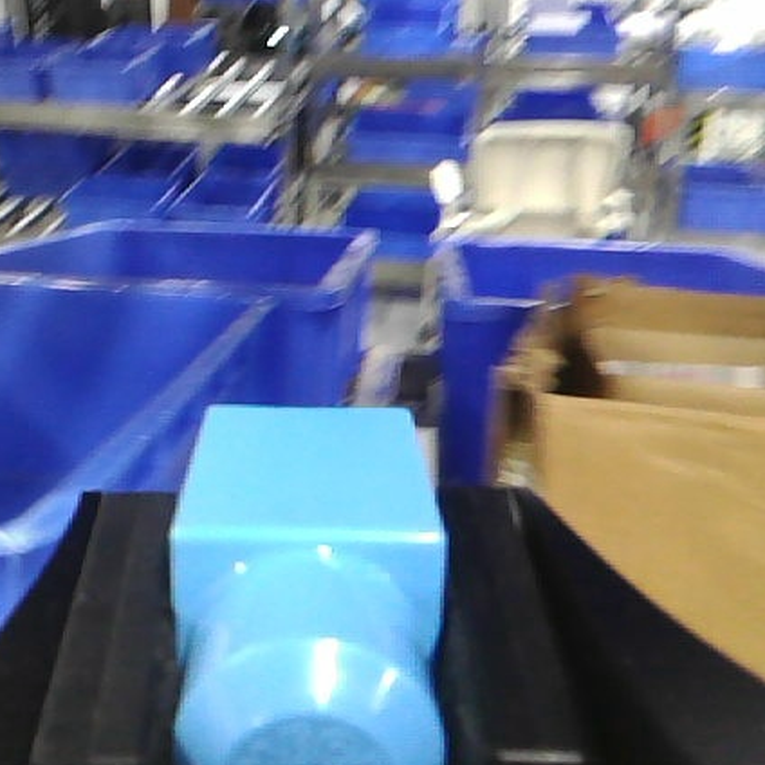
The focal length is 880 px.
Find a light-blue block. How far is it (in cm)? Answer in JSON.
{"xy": [307, 489], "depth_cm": 10.1}
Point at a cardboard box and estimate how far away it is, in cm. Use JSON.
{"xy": [717, 489], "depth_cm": 33.3}
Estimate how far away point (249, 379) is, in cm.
62.7
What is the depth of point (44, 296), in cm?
67.4
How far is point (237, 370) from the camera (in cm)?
55.5
